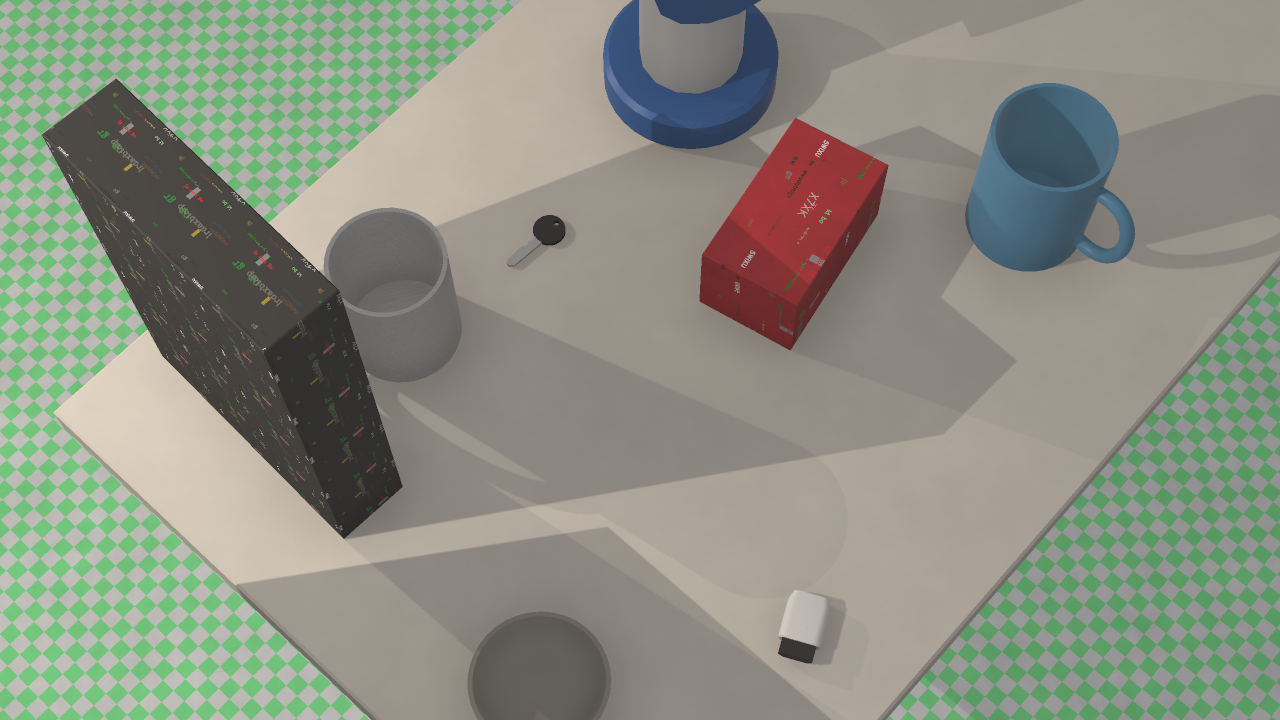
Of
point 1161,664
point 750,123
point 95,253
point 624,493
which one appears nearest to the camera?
point 624,493

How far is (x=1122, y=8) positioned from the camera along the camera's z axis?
4.532ft

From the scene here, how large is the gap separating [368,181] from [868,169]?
0.351m

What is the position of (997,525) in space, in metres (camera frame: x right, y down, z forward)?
(0.230, 0.107, 1.209)

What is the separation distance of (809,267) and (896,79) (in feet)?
0.708

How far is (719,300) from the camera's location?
4.132 feet

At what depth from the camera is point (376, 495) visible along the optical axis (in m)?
1.197

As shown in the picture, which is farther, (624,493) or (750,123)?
(750,123)

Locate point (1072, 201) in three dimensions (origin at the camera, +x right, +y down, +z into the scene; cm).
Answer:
(27.8, -10.2, 120.4)

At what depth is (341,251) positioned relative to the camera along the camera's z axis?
120.6 centimetres

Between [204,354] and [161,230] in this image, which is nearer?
[161,230]

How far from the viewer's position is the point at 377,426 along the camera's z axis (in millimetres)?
1125

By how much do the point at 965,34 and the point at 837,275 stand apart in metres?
0.226

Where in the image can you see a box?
(792, 233)

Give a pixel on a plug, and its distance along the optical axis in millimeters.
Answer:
[803,626], 1170 millimeters

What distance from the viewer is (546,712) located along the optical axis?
115.4cm

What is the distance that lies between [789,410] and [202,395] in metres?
0.390

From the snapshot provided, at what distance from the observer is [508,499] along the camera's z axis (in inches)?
47.96

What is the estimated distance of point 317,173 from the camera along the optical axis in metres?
2.186
